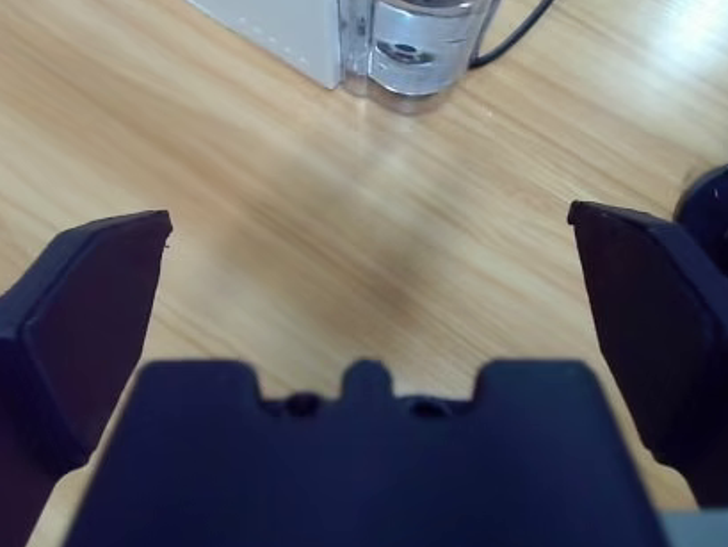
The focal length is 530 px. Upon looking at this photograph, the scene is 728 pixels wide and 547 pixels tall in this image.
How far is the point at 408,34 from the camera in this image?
26.2cm

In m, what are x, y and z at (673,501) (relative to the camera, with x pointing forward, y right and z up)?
(0.286, 0.164, -0.121)

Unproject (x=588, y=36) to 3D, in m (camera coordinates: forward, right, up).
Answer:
(0.356, 0.155, 0.164)

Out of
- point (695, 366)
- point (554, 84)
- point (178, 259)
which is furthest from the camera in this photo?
point (554, 84)

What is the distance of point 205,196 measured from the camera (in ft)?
1.080

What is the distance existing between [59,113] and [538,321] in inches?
13.02

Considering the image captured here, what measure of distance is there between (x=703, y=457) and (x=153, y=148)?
33.2 cm

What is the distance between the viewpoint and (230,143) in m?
0.336

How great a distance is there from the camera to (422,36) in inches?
10.31

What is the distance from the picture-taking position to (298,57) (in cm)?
32.8

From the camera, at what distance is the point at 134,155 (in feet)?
1.094

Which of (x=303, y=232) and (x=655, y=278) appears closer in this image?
(x=655, y=278)

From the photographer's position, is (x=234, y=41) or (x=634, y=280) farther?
(x=234, y=41)

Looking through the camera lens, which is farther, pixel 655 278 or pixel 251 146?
pixel 251 146

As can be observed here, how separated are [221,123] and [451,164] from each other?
0.151 metres

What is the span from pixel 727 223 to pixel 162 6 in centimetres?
39.4

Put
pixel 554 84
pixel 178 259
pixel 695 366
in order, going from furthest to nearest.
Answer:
pixel 554 84 > pixel 178 259 > pixel 695 366

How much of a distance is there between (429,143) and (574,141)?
95mm

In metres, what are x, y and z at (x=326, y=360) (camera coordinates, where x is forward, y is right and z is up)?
(0.312, -0.022, -0.051)

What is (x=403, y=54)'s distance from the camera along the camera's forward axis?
0.281 m

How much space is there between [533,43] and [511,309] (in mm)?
184

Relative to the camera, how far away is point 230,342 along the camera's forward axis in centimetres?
31.3

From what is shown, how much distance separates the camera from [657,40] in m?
0.356
